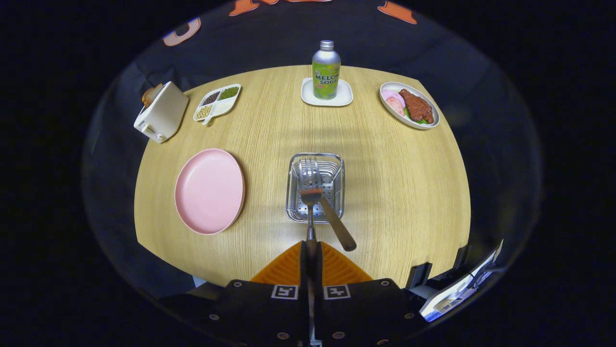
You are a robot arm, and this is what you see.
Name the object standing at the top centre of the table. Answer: It is a green bottle with a silver cap, standing on a small white dish.
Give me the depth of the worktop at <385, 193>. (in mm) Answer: 286mm
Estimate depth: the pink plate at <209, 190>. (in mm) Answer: 299mm
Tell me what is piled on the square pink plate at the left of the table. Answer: The pink plate is round rather than square, and there is nothing on it.
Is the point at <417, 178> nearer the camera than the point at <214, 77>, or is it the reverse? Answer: the point at <417, 178>
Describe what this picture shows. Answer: A wide-angle view over a light wooden table shows a gripper with orange fingers near a fork and a metal basket, surrounded by a toaster, a sectioned dish, a bottle, a plate and a dish of food.
